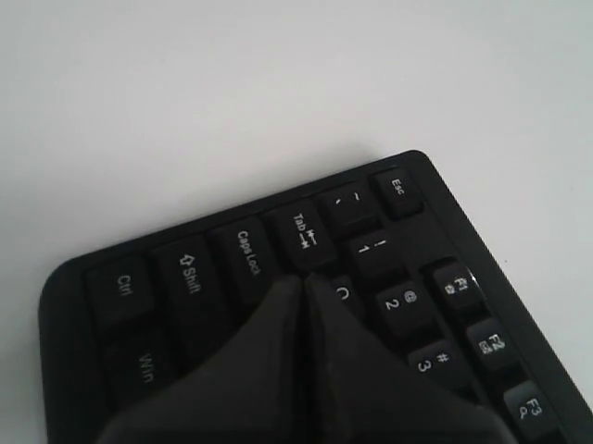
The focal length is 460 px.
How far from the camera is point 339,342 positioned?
0.264 feet

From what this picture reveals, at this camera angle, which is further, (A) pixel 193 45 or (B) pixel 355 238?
(A) pixel 193 45

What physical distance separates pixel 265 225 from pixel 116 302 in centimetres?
5.0

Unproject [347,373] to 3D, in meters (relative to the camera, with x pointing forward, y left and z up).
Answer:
(0.069, -0.008, -0.026)

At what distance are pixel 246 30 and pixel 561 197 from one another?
0.154 metres

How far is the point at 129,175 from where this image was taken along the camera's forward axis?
17.1cm

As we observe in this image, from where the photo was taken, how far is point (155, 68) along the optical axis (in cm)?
19.7

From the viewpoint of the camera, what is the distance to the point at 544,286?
166 millimetres

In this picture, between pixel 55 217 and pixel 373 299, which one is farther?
pixel 55 217

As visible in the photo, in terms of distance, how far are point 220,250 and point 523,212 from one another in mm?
119

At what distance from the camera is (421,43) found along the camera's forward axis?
0.726ft

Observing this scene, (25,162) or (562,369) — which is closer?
(562,369)

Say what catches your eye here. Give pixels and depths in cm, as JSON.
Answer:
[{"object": "keyboard", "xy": [185, 268], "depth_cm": 13.8}]

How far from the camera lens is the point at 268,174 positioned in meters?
0.178

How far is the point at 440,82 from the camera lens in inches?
8.27

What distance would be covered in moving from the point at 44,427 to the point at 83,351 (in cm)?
2.5

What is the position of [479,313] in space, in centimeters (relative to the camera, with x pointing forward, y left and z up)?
(14.0, -5.6, -3.3)

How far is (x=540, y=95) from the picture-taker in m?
0.211
